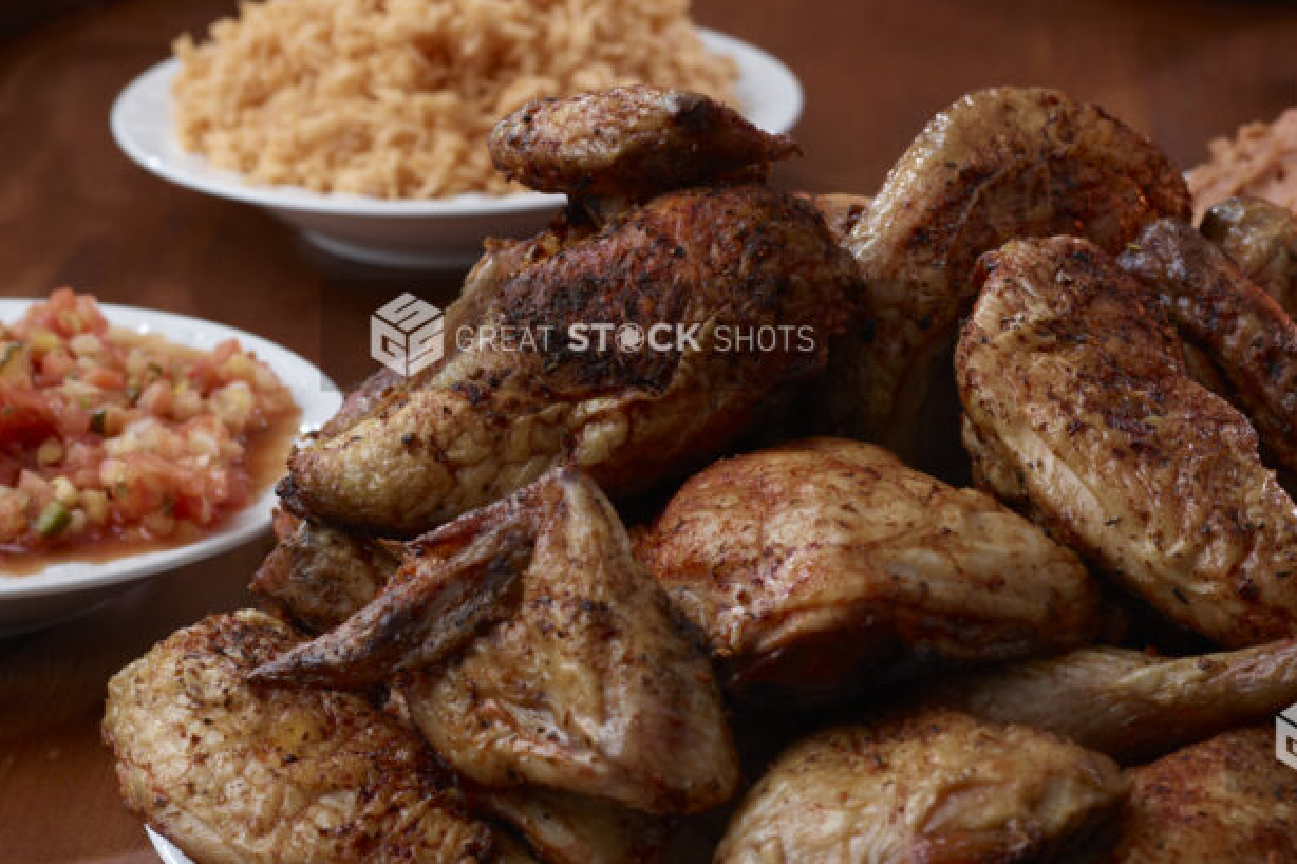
- What is the length of the roasted chicken breast at (x=598, y=366) at its widest or tallest, whichever is longer? Answer in centimetres. A rough figure will do.
- 13 centimeters, roughly.
- What's farther from the viewpoint: the bowl of rice or the roasted chicken breast at (x=598, y=366)?
- The bowl of rice is the farther one.
